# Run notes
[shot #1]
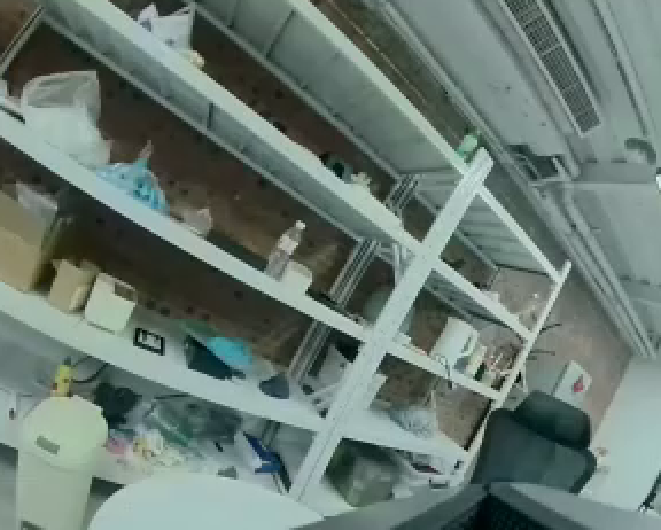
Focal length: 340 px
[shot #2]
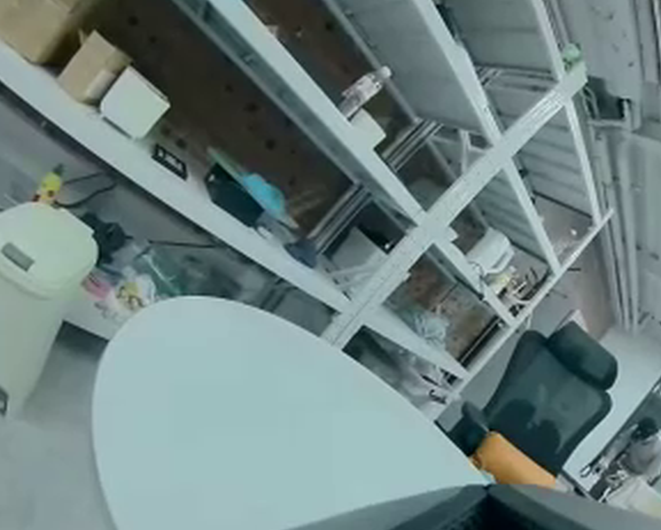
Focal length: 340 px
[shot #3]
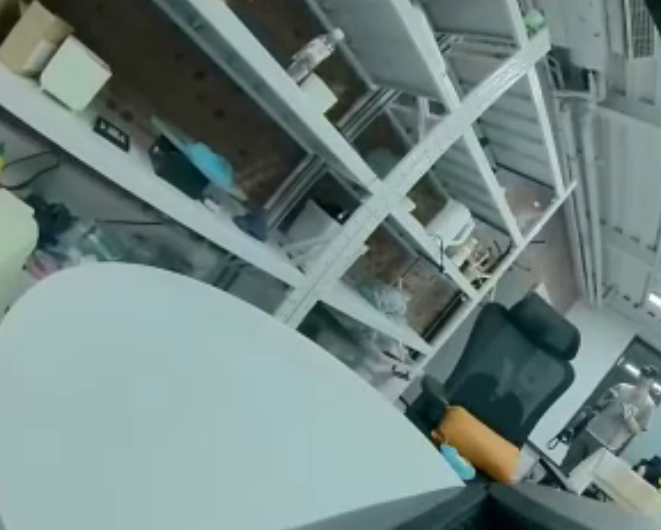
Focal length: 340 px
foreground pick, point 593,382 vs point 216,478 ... point 216,478
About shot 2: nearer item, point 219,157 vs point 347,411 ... point 347,411
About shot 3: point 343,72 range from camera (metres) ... 1.57
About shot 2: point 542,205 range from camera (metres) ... 2.02
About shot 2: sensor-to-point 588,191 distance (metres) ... 1.50
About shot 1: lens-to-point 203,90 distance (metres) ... 1.06
